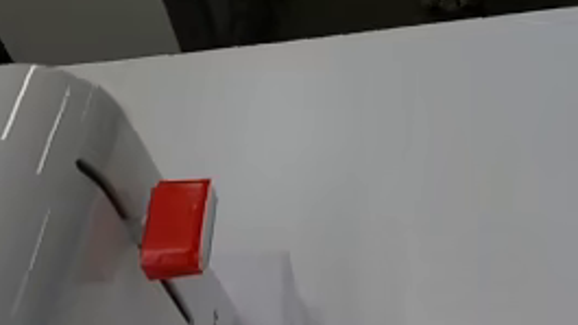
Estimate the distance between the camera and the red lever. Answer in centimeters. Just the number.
21.8
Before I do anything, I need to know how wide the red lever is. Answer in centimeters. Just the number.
2.2
